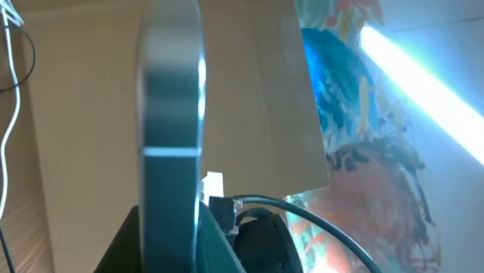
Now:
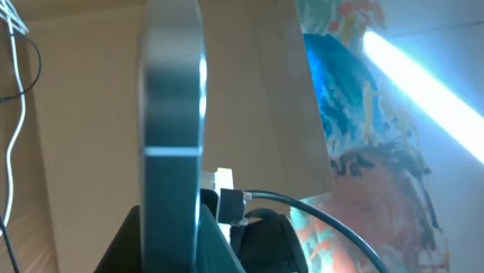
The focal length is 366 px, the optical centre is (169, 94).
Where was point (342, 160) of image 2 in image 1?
[338, 155]
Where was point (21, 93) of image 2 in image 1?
[16, 85]
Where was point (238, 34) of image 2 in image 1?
[235, 28]
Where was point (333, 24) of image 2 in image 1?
[331, 19]
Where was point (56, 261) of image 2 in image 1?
[51, 254]
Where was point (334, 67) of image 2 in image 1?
[332, 62]
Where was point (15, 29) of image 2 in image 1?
[9, 21]
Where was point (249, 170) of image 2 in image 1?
[244, 166]
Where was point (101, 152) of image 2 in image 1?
[97, 146]
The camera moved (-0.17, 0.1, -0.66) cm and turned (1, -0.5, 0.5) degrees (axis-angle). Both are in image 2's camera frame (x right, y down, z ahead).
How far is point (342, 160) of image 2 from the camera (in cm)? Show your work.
Same point in image 1: (338, 155)
Lens distortion: small
With the camera's turn undone = (338, 155) rotated by (-1, 0.5, -0.5) degrees = (343, 160)
Shift in x = 343 - 342 = 1 px, too small to triangulate
Depth by eye ~ 242.4 cm
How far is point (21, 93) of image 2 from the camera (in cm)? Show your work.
Same point in image 1: (16, 85)
Lens distortion: small
With the camera's turn undone = (16, 85) rotated by (-1, 0.5, -0.5) degrees = (20, 93)
Shift in x = 20 - 21 = -1 px, too small to triangulate
Depth by eye ~ 91.5 cm
